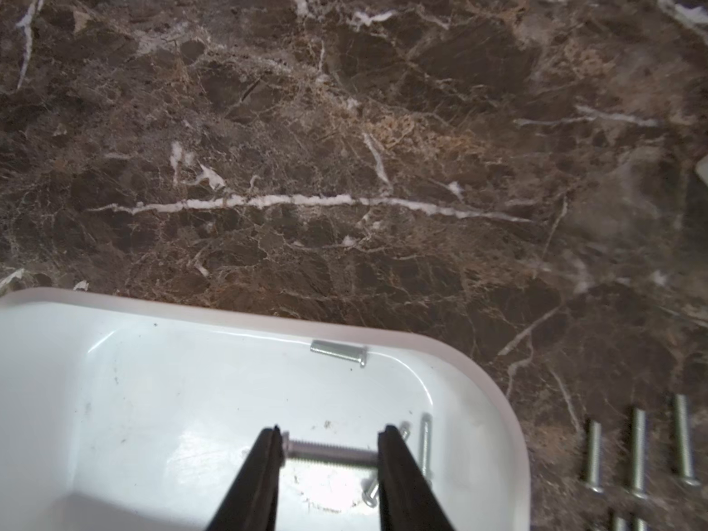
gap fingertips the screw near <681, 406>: 210 mm
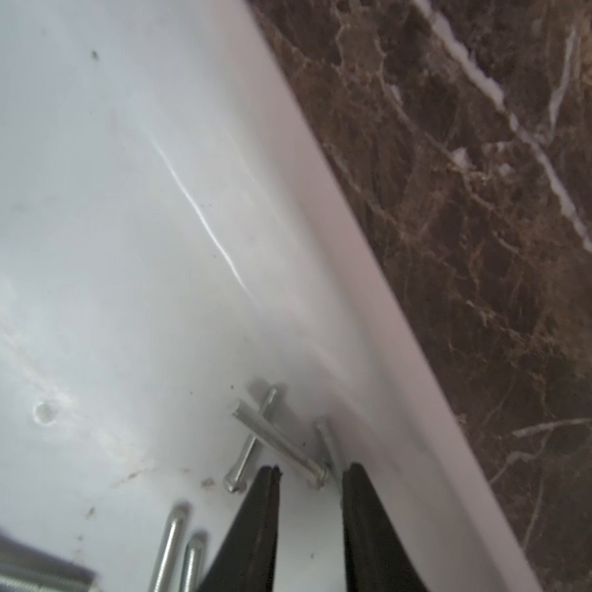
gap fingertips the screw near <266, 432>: 23 mm
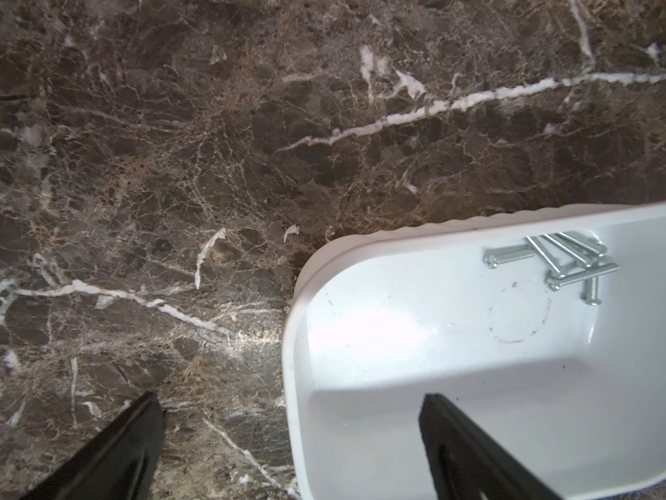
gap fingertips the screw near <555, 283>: 217 mm
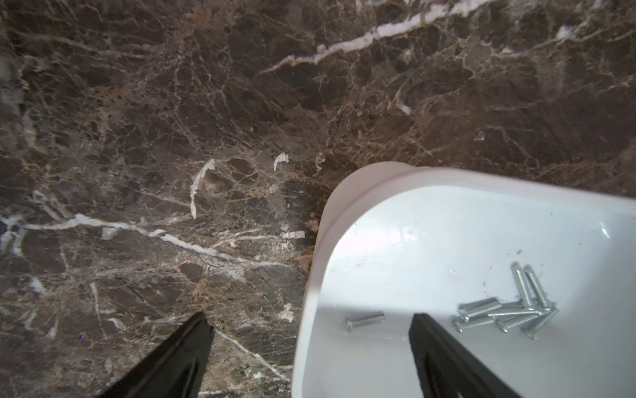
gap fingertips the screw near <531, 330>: 226 mm
